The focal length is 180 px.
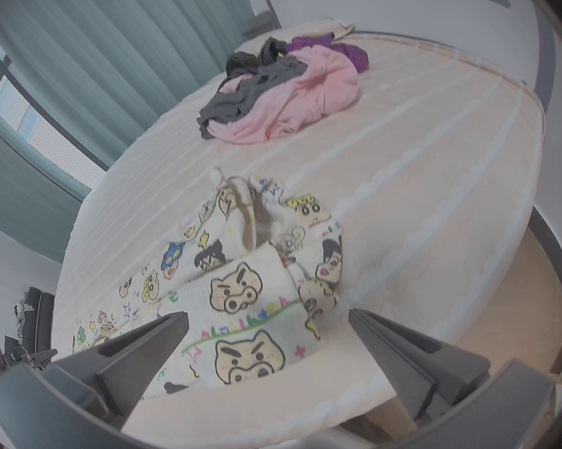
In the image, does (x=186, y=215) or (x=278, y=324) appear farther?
(x=186, y=215)

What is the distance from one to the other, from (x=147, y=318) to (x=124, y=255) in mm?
214

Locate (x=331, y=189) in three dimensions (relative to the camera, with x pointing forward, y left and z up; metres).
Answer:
(0.209, -0.061, 0.041)

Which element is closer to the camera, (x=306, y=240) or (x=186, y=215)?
(x=306, y=240)

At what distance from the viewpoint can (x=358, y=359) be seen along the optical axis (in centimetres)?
12.1

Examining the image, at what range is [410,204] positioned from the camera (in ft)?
0.552

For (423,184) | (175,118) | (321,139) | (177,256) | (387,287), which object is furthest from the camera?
(175,118)

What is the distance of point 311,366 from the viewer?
0.420 ft

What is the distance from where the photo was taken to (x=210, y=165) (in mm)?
322

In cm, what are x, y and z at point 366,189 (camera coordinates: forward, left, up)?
(19.3, -9.8, 4.0)

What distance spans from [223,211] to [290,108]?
210 millimetres

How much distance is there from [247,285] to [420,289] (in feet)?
0.504

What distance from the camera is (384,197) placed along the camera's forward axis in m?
0.182

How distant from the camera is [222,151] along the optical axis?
0.333m

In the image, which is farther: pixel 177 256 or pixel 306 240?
pixel 177 256

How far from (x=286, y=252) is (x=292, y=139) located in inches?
7.67

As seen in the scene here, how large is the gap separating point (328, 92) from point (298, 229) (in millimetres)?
253

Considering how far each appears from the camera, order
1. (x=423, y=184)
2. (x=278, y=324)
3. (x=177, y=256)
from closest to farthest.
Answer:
(x=278, y=324) < (x=423, y=184) < (x=177, y=256)

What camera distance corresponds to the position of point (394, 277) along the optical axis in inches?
5.63

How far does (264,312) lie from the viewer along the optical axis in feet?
0.419

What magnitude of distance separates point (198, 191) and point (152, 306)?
0.204 meters

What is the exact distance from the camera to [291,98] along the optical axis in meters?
0.260

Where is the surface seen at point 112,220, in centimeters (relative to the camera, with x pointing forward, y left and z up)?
(40.7, 52.2, 1.3)
